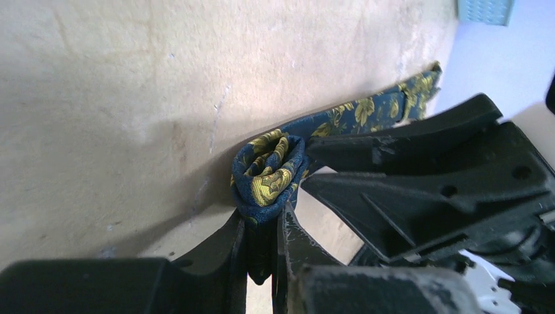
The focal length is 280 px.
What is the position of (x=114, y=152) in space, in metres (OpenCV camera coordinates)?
(-0.062, -0.003, 0.103)

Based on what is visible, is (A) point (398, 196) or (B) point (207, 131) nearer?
(B) point (207, 131)

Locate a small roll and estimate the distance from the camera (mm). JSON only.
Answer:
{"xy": [267, 173], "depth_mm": 125}

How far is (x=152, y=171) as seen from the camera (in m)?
0.118

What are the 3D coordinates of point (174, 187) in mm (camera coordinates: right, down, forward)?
(-50, 13, 130)

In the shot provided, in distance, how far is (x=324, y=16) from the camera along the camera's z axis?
0.607ft

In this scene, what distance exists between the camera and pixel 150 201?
0.400ft

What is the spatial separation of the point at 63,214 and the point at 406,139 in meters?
0.187

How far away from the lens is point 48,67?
8.1cm

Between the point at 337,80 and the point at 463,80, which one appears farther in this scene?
the point at 463,80

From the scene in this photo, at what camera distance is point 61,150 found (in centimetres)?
8.9

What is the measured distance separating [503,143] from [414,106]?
0.254 m

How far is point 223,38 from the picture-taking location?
0.416 feet

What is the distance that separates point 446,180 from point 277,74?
0.111 meters

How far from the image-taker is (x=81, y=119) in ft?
0.300

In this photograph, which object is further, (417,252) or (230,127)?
(417,252)

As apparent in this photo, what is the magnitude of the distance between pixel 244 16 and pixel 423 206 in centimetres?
14.2

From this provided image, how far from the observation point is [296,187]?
0.147 meters
